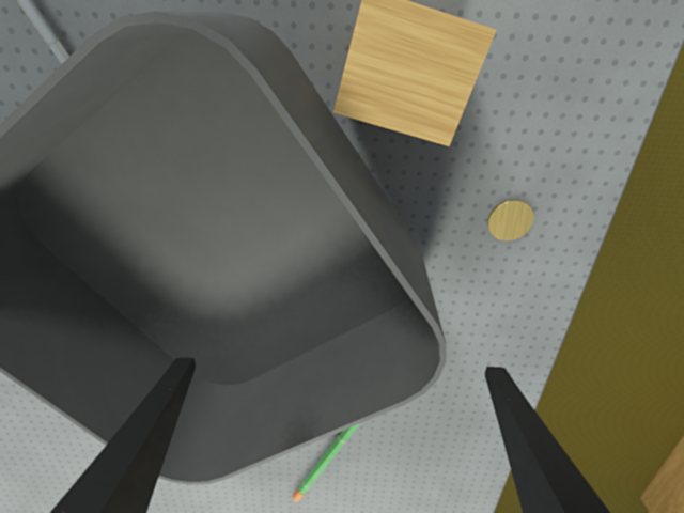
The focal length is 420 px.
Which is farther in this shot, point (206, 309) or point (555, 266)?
point (206, 309)

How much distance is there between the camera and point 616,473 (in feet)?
5.250

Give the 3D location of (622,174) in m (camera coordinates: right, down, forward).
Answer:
(0.149, -0.044, 0.223)

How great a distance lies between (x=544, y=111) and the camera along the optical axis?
0.683 ft

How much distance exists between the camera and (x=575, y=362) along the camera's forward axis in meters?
1.328

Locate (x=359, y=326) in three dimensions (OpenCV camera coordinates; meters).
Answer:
(0.012, 0.046, 0.275)

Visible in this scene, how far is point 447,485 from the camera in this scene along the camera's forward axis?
0.365 m

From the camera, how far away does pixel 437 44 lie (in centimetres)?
14.5

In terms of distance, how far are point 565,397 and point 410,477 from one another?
4.209ft

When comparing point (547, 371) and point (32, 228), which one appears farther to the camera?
point (547, 371)

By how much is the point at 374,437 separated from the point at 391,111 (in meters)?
0.269

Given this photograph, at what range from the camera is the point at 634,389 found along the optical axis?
1377mm

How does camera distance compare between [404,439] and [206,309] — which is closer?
[206,309]

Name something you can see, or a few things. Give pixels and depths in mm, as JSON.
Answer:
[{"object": "pencil", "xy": [323, 463], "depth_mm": 343}, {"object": "coin", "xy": [510, 220], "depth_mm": 236}, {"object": "bin", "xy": [204, 248], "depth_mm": 251}, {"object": "block", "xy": [412, 68], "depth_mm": 149}]

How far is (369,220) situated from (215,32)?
8.2 cm

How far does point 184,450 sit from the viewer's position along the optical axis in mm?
260

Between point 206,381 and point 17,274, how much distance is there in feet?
0.449

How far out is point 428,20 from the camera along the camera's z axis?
5.59 inches
